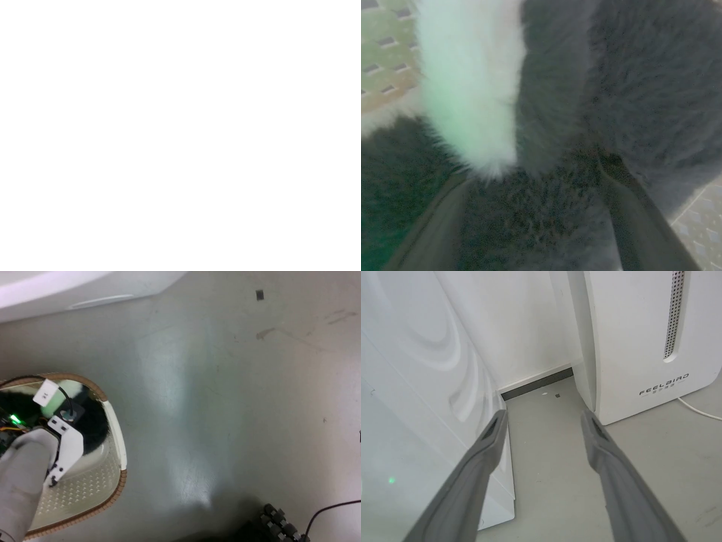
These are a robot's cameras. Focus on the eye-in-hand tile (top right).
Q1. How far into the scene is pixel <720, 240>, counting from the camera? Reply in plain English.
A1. Looks like 13.7 cm.

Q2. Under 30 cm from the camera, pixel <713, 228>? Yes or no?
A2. yes

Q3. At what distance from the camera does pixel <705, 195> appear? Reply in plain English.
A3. That's 15.4 cm.

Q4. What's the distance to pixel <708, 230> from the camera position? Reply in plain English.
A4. I'd estimate 14.5 cm.

